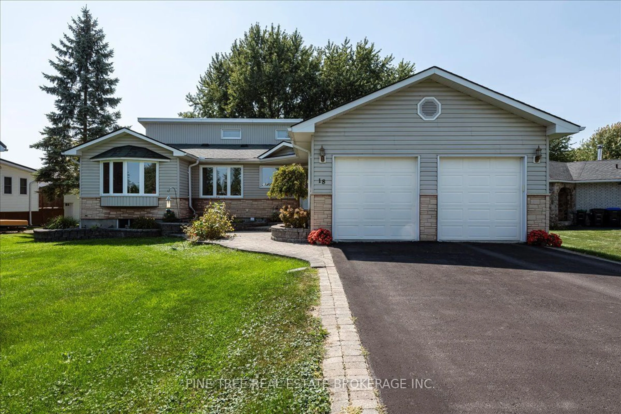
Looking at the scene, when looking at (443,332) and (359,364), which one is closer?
(359,364)

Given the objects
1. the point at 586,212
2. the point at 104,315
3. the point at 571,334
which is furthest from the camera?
the point at 586,212

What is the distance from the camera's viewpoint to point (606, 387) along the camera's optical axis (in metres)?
2.48

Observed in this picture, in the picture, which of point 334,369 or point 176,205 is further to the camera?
point 176,205

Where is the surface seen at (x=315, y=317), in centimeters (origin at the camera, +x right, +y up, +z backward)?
(6, -126, -386)

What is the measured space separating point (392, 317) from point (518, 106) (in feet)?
26.5

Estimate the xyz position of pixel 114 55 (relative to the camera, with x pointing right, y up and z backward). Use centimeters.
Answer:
(-1315, 1015, -2277)

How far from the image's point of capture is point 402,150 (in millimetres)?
9711

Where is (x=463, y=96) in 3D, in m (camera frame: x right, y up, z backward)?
(4.40, 3.15, -9.72)

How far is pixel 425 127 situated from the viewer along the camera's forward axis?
9750 millimetres

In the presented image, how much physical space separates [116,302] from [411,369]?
499 cm

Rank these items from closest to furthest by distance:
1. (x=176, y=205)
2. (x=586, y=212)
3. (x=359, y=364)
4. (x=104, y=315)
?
(x=359, y=364)
(x=104, y=315)
(x=176, y=205)
(x=586, y=212)

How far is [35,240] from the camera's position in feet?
46.4

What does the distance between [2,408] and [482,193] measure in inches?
414

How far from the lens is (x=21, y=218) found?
77.8ft

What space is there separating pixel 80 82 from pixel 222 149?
11.2 m

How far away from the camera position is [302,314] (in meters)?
3.95

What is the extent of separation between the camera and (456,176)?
980cm

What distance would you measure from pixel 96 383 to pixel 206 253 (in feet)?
18.6

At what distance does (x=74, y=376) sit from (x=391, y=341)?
333 cm

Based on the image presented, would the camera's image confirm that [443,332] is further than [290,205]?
No

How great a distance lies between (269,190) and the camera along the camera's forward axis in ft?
50.5

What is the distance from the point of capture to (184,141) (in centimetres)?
2128
